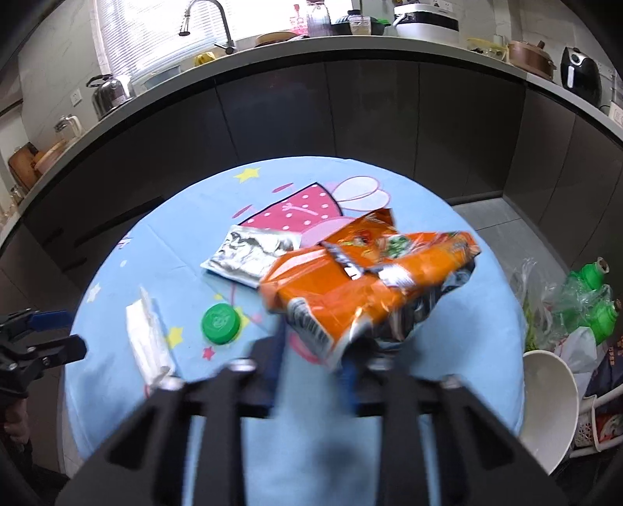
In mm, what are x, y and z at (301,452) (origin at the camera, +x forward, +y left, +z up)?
(122, 7, -129)

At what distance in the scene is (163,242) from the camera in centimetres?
29.4

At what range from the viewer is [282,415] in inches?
5.57

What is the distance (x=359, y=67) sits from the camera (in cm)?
56.5

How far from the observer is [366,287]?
0.316ft

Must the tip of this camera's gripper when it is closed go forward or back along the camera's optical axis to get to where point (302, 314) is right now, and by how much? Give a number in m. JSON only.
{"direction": "back", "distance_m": 0.035}

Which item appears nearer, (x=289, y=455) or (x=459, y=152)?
(x=289, y=455)

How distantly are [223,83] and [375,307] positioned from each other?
768 mm

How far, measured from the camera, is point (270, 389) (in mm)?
70

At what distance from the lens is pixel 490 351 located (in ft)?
0.455

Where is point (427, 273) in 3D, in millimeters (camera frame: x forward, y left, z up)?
(96, -50, -6)

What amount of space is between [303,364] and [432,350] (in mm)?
97

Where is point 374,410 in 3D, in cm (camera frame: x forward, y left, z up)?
(6.5, -2.0, -4.9)

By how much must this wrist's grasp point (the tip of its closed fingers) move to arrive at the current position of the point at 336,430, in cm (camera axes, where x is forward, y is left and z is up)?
(0.1, -1.5, -7.8)

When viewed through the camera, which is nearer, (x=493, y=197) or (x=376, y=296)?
(x=376, y=296)

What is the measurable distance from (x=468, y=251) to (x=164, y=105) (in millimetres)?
848

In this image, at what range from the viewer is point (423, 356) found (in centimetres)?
15.3

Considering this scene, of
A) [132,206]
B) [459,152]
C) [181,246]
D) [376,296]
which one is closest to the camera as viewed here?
[376,296]

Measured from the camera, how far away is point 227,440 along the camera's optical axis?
0.044 meters

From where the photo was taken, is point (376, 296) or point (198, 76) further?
point (198, 76)

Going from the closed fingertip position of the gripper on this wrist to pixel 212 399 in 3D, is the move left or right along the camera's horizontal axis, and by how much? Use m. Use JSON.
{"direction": "left", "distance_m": 0.031}

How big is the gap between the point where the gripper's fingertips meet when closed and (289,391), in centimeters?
6.6

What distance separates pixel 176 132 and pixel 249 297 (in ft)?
2.359

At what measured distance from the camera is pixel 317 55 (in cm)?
52.6

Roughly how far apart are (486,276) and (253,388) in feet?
0.715

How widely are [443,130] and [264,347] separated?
102.8 centimetres

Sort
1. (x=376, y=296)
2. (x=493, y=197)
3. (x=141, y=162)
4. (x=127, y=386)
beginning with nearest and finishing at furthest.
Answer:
(x=376, y=296)
(x=127, y=386)
(x=141, y=162)
(x=493, y=197)
